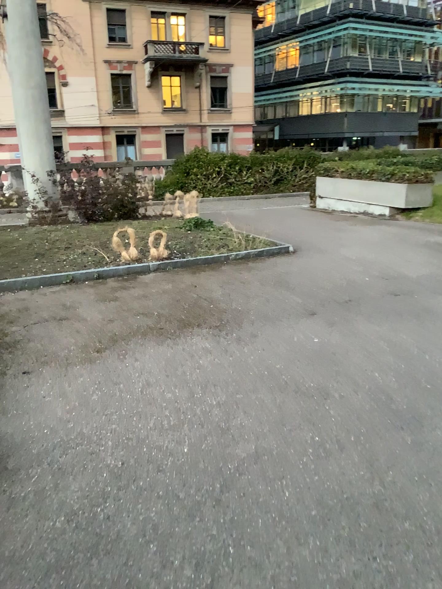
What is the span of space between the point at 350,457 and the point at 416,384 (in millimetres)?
824

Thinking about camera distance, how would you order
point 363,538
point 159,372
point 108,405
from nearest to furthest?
point 363,538 < point 108,405 < point 159,372

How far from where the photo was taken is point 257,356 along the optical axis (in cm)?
323

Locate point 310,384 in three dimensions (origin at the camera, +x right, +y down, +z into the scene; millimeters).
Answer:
(530, 562, 2852)

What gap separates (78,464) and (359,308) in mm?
2554

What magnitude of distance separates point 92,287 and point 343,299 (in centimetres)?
238

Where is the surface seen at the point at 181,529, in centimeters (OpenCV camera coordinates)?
(-14, 92, 185)

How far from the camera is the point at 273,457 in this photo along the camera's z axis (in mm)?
2230

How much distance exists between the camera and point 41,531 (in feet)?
6.14

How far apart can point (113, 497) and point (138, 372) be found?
110 centimetres

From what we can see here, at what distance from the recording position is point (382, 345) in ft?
10.8

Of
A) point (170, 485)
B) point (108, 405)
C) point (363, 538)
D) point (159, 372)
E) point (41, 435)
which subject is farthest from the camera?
point (159, 372)

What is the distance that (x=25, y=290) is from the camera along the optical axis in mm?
4766

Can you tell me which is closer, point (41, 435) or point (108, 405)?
point (41, 435)

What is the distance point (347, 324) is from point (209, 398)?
141 centimetres

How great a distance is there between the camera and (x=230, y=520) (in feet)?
6.19

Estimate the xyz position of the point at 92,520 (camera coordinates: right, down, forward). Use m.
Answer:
(-0.50, 0.91, 1.91)

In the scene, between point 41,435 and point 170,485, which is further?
point 41,435

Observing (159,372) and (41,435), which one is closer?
(41,435)

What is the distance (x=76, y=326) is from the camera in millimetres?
3832

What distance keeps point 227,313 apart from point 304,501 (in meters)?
2.16

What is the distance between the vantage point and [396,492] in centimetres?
199

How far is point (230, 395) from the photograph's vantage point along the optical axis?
2768mm
